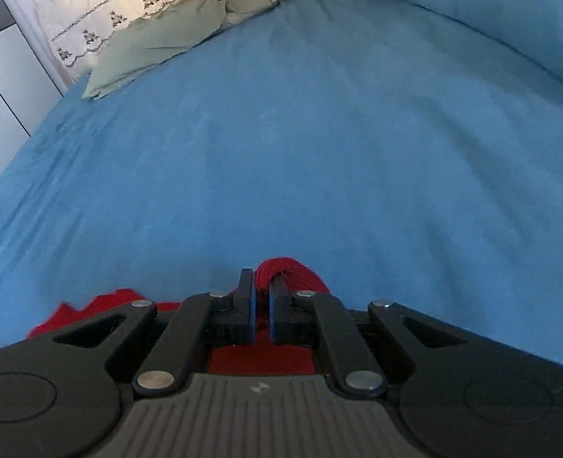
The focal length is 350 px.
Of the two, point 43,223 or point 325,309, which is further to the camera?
point 43,223

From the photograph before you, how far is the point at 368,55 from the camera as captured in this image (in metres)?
0.41

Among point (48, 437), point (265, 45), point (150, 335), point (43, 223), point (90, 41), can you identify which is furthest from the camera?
point (90, 41)

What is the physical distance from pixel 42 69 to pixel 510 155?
185.7cm

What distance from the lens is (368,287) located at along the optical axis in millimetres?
209

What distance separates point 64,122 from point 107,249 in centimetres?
74.9

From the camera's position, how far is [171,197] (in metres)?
0.36

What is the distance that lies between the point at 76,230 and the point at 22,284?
10.8 centimetres

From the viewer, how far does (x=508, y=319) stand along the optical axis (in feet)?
0.51

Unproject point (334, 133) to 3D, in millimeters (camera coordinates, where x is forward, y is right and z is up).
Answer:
(324, 51, 89)

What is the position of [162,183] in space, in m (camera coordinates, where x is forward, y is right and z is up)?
(0.394, -0.139, 0.052)

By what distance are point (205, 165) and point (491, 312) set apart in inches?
12.36

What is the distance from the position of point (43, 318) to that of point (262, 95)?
0.39m

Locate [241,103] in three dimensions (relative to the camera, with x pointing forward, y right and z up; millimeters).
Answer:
(456, -53, 170)

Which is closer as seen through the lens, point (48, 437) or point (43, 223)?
point (48, 437)

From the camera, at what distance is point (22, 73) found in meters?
1.16

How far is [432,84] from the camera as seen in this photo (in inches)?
12.16

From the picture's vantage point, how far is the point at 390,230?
22.9cm

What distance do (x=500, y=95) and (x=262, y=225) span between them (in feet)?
0.80

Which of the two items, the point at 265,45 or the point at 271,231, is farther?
the point at 265,45

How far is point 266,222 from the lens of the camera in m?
0.28

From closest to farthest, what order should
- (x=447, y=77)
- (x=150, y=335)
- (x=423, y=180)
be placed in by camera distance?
(x=150, y=335)
(x=423, y=180)
(x=447, y=77)

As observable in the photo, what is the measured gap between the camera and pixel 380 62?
0.38 m
